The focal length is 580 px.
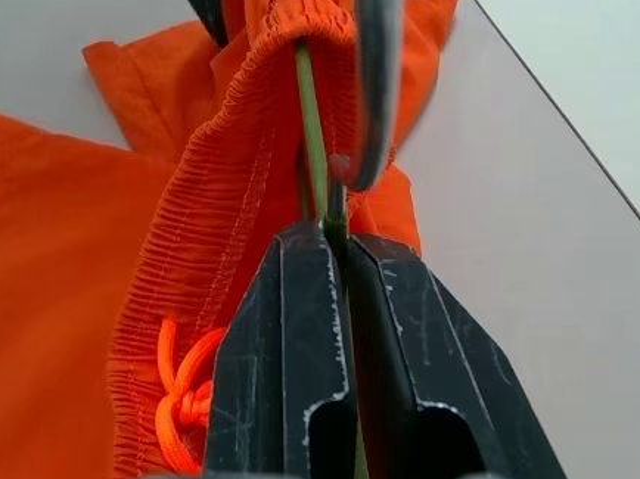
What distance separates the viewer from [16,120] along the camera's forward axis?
262 millimetres

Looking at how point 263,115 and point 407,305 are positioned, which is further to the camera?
point 263,115

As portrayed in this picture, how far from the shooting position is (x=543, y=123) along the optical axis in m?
0.326

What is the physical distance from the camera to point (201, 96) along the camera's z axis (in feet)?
0.932

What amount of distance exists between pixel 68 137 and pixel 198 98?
0.212 ft

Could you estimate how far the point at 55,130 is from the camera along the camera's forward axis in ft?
0.914

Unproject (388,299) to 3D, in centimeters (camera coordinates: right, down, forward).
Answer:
(0.8, 0.7, 7.1)

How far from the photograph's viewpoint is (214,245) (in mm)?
136

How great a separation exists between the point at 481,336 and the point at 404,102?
0.249 m

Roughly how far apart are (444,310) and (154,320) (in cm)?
8.2

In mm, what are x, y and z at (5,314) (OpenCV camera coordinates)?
(-127, 30, 231)

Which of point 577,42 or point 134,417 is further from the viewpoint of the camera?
point 577,42

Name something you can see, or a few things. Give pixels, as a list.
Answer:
- wire hanger (314, 136)

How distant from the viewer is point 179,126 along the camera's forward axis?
0.279 metres

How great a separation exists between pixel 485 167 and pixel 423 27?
93 millimetres

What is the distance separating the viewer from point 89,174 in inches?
10.32

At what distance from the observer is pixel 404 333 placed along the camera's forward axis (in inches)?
2.62

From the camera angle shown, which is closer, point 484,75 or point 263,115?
point 263,115
